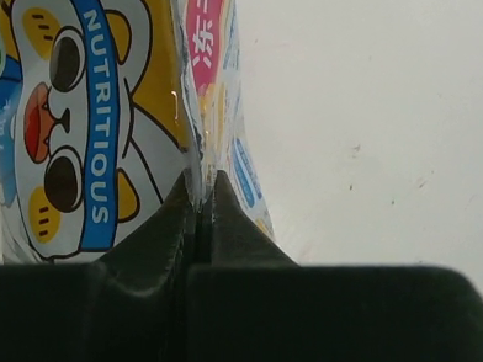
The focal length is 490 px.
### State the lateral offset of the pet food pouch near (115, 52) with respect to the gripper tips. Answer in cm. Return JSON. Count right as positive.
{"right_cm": -3.4}

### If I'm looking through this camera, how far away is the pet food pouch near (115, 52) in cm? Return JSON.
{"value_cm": 17.5}

